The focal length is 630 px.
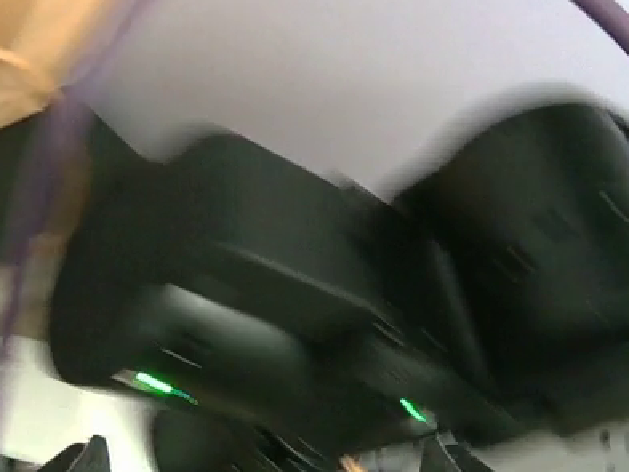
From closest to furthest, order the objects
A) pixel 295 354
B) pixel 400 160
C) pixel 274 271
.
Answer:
pixel 274 271 → pixel 295 354 → pixel 400 160

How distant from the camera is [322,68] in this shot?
0.663 m

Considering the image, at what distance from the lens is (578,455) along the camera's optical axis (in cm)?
37.4

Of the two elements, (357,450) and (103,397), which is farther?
(103,397)

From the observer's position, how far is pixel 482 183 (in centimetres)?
16.8

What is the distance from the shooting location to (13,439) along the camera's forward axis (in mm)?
191

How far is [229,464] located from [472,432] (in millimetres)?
81

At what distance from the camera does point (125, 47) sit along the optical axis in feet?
2.316

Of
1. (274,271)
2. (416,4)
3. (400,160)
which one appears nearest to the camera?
(274,271)

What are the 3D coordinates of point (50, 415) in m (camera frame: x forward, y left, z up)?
(0.202, 0.089, -0.060)

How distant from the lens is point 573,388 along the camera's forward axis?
0.476 feet

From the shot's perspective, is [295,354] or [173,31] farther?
[173,31]

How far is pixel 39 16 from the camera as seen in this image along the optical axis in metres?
0.456

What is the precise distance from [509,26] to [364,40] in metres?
0.136

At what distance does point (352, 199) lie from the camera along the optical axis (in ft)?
0.550

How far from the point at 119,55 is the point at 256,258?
0.663 metres

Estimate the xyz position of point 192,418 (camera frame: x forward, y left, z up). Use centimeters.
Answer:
(20.9, 4.1, -6.2)

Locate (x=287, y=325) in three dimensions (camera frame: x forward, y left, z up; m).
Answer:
(0.142, 0.006, -0.020)

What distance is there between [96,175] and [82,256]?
1.713 ft

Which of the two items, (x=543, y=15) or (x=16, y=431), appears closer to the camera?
(x=16, y=431)

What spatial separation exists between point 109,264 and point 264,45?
1.850ft

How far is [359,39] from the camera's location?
0.640m

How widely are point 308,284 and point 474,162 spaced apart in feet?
0.218
